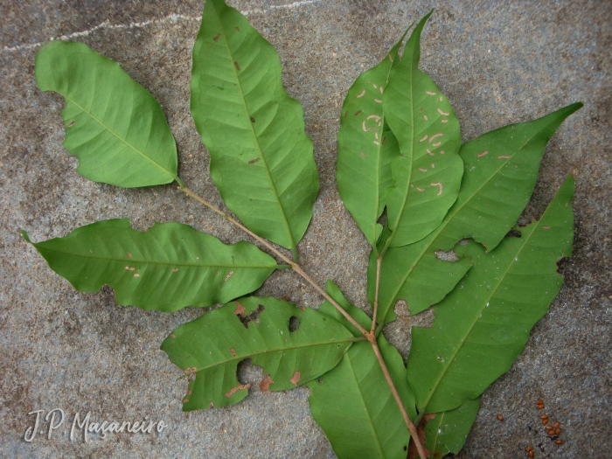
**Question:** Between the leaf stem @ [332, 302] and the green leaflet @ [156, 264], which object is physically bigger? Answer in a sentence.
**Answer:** I'd go with the leaf stem.

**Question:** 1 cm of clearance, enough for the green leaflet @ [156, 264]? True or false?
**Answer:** false

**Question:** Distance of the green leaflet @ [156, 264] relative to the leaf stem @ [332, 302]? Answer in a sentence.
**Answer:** My estimate is 7.4 cm.

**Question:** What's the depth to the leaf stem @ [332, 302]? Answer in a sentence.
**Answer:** The depth is 27.7 cm.

